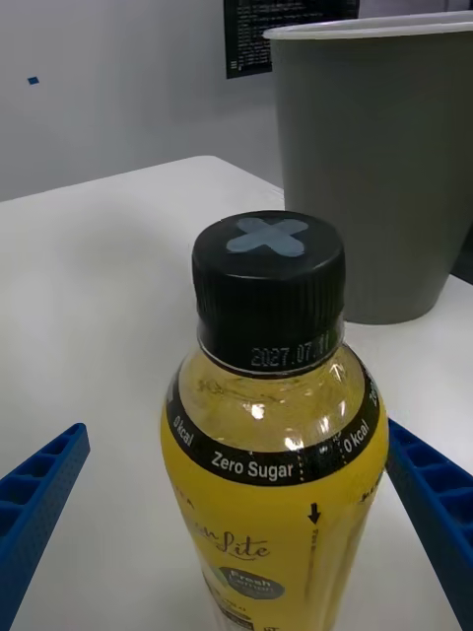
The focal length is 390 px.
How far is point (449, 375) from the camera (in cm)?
31.3
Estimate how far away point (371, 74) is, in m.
0.23
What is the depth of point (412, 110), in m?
0.24
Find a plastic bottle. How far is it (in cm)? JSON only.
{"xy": [276, 455], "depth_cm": 8.3}
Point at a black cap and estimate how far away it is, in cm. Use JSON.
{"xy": [261, 290], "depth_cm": 6.8}
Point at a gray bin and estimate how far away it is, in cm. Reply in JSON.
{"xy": [383, 134], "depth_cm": 25.2}
